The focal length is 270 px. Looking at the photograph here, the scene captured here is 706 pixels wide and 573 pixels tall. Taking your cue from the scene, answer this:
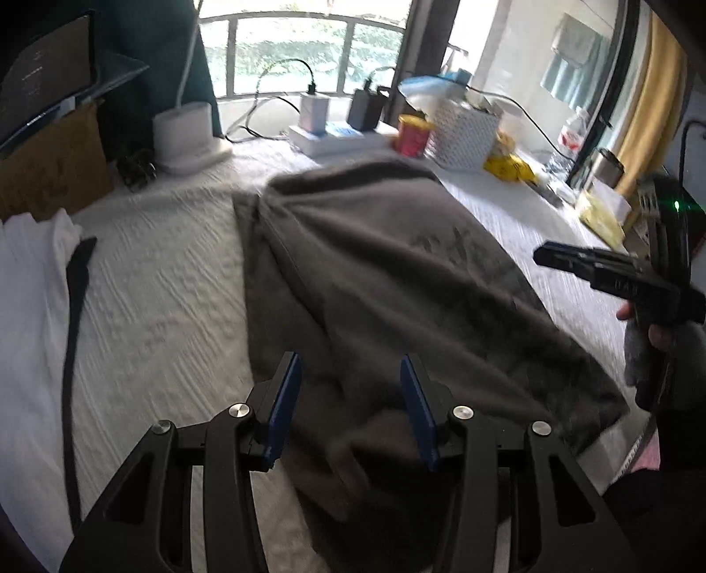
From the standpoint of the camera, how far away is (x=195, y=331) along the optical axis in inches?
6.16

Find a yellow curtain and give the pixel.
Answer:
(648, 111)

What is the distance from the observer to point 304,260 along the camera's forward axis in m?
0.178

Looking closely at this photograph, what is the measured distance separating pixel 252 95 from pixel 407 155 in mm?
1699

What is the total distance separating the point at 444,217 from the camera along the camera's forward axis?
248 millimetres

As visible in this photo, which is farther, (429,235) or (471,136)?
(471,136)

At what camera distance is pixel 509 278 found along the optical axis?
0.692 ft

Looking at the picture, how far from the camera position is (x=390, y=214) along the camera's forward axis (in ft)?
0.786

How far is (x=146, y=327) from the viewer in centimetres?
14.8

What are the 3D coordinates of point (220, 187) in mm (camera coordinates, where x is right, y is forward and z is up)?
(-140, 252, 111)

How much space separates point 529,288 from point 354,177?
0.206 m

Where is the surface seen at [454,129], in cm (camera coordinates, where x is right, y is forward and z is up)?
(15.7, 33.8, 24.4)

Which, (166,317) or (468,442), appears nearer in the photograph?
(468,442)

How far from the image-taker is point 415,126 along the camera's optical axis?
0.351m

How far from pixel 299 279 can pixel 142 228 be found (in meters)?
0.180

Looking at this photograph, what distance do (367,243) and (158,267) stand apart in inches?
6.70

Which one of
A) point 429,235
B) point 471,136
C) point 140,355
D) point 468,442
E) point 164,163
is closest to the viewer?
point 468,442

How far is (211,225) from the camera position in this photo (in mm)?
220
